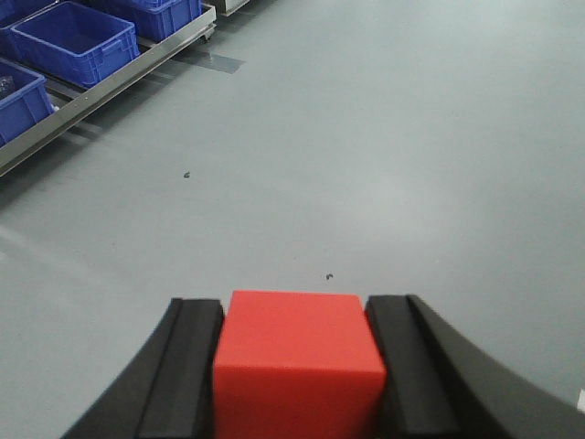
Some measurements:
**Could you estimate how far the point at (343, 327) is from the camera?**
10.6 cm

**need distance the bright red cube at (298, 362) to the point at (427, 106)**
210.5 cm

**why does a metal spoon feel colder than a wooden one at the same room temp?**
Metal conducts heat away from your hand faster than wood does.

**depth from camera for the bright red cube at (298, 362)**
9.3 cm

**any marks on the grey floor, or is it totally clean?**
It's mostly plain, with a few small dark specks scattered on it.

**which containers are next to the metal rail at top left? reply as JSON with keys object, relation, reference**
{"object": "blue plastic crates", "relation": "next to", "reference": "metal rail"}

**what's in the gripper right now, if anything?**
A bright red block is between the two black jaws.

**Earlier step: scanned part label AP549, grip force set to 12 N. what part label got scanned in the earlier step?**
AP549

